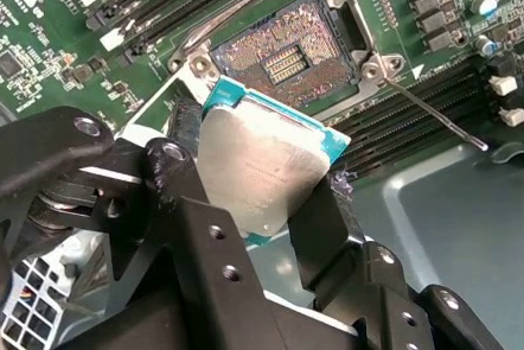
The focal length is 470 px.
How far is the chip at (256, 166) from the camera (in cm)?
14.1
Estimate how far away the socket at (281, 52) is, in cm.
24.0
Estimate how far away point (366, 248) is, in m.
0.12
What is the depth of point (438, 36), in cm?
22.4
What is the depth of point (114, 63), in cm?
23.6
